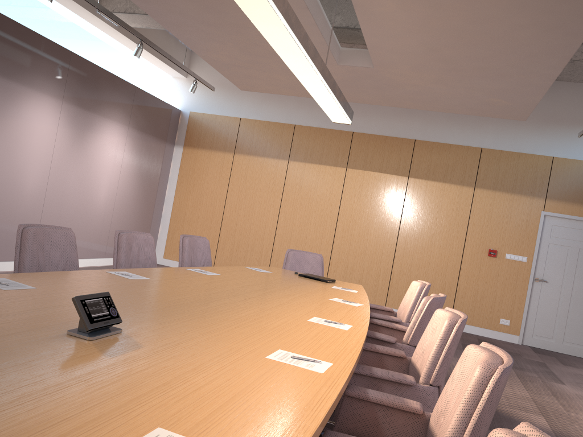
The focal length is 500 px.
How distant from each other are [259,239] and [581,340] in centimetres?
550

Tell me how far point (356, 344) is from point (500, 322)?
6.52m

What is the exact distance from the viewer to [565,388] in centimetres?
560

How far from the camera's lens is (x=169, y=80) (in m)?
9.93

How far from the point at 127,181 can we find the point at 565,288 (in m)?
7.35

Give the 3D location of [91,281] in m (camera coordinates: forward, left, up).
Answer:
(2.84, 1.12, -0.35)

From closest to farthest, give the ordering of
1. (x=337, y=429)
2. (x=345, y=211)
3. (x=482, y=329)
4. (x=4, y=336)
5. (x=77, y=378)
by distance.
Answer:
(x=77, y=378) → (x=4, y=336) → (x=337, y=429) → (x=482, y=329) → (x=345, y=211)

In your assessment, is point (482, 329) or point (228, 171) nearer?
point (482, 329)

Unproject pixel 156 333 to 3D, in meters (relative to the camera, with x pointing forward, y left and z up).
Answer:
(2.00, 0.53, -0.46)

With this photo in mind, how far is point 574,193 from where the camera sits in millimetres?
7934

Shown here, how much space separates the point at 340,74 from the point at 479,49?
1.85m

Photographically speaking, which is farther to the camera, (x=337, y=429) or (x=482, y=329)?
(x=482, y=329)

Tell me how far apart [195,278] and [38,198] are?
420cm

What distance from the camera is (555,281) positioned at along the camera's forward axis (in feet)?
26.2

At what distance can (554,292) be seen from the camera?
7.98 meters

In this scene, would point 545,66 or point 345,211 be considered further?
point 345,211

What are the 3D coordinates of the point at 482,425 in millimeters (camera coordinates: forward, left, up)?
(1584, -599, -651)

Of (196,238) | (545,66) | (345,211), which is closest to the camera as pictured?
(545,66)

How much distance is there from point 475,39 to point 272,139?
5383 millimetres

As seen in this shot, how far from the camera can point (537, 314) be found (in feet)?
26.4

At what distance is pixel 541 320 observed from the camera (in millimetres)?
8015

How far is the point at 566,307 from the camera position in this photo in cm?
792

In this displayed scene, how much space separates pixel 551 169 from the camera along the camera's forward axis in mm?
8048
